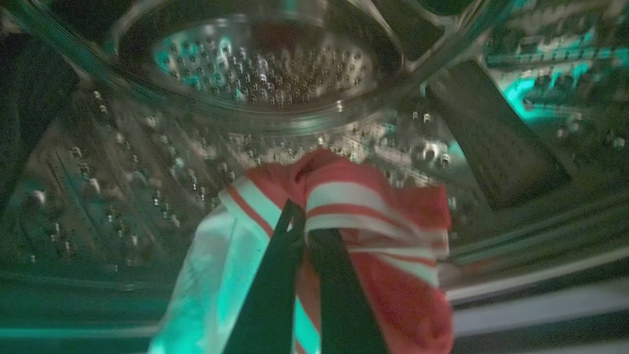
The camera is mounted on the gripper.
Looking through the camera, pixel [122, 71] is about 29 centimetres away.
